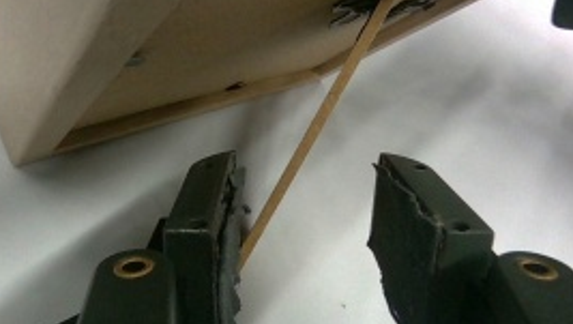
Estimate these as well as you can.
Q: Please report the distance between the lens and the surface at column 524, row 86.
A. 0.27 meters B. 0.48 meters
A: A
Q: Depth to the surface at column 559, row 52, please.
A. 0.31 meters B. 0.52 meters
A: A
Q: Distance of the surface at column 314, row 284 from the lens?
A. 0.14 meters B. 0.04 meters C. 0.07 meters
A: A
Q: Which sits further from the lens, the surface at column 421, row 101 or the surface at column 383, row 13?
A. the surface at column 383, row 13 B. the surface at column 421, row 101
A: B
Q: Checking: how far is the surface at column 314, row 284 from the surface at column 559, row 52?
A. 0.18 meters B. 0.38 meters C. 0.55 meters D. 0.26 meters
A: D
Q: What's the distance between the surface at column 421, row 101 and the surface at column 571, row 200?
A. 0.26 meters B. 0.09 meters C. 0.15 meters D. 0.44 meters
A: B
